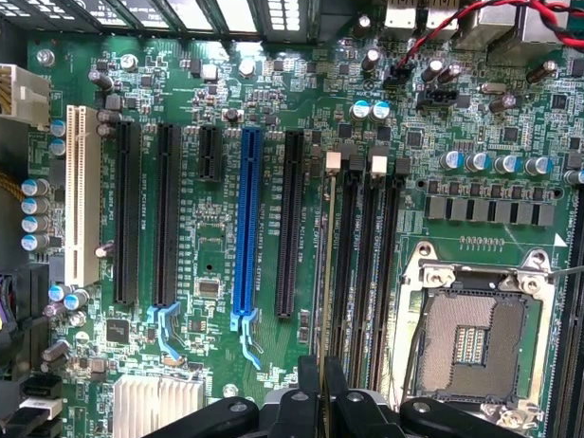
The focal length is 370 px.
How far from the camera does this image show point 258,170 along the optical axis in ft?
0.586

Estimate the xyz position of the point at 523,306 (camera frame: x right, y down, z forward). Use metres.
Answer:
(0.117, 0.044, 0.186)

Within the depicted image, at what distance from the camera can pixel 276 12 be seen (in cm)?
15.3

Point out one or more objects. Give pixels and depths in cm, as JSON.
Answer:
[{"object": "ram", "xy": [325, 278], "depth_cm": 18.5}, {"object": "CPU socket", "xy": [470, 339], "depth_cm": 18.9}]

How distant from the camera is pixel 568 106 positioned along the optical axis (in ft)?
0.591

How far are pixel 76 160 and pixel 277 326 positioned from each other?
0.128m

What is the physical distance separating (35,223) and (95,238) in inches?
1.17

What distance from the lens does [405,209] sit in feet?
0.612

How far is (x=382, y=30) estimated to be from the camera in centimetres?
17.0

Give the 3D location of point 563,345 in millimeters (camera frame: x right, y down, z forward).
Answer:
(139, 65, 189)

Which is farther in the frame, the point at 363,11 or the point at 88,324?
the point at 88,324

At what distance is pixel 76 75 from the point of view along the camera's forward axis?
0.609 ft

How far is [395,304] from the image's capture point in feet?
0.622

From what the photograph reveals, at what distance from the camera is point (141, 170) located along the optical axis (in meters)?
0.188

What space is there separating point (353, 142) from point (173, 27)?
0.101 meters

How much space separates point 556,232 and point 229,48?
0.185 meters

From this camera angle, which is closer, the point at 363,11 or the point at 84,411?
the point at 363,11
